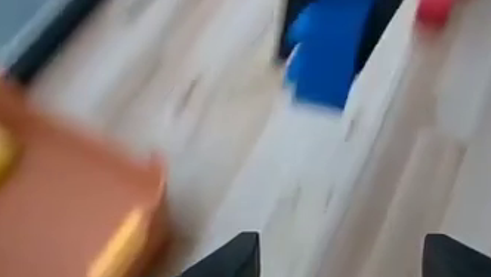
How far is the orange plastic bin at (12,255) laterally from where the fingertips are?
Answer:
24.1 centimetres to the left
Q: fingertip offset to the blue block at (324,33) in gripper frame?
Answer:
0.2 centimetres to the left, 4.4 centimetres up and 7.7 centimetres forward
In gripper-forward terms, how far away is the orange plastic bin from the tips?
Answer:
23.6 centimetres
